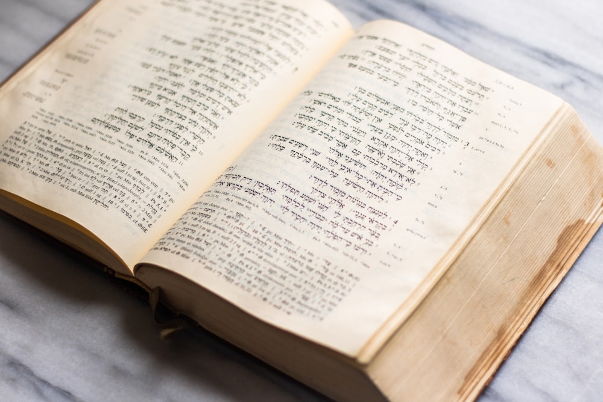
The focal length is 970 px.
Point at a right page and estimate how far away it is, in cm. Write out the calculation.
Pixel: (362, 190)
Edges: (220, 295), (506, 75)
Size in pixels = √((506 − 220)² + (295 − 75)²) = 361 px
Physical size ≈ 19.5 cm
Depth = focal length × physical size / size in pixels = 970 × 19.5 / 361 = 52.4 cm
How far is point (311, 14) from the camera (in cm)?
61.3
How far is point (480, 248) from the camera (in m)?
0.510
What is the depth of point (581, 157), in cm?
54.9
